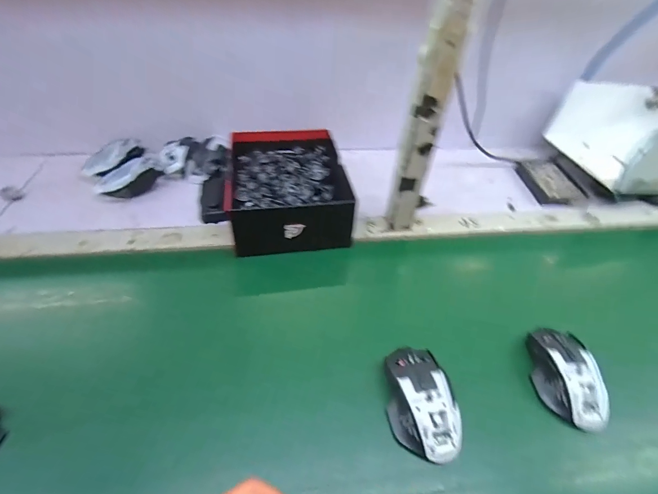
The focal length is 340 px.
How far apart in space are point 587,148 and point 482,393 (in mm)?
607

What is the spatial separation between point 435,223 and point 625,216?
1.234ft

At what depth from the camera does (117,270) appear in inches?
25.62

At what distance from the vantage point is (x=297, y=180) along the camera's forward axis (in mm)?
651

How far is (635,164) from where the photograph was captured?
59.0cm

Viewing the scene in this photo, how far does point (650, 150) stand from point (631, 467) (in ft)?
1.65

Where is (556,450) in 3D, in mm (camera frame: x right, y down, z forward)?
(286, 256, 430)

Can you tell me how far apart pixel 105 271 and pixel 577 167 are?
98.4cm

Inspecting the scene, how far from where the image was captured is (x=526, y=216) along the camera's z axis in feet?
2.09

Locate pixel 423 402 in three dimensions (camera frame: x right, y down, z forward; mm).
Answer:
(99, 161, 356)

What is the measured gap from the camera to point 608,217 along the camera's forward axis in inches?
26.05

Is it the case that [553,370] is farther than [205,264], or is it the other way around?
[205,264]

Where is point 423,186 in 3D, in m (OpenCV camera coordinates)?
(0.220, -0.139, 0.795)

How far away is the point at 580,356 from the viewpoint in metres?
0.40

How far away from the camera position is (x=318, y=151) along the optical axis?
673mm

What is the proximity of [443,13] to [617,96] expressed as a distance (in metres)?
0.71

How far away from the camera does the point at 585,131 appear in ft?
2.78

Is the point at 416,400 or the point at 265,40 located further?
the point at 265,40

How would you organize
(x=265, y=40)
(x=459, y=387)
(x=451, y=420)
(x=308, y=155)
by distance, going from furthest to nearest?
(x=265, y=40)
(x=308, y=155)
(x=459, y=387)
(x=451, y=420)

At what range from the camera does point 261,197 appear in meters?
0.62

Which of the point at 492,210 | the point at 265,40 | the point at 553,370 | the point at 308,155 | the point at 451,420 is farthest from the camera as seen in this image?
the point at 265,40

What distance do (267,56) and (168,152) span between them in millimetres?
635

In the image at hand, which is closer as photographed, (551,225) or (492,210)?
(551,225)
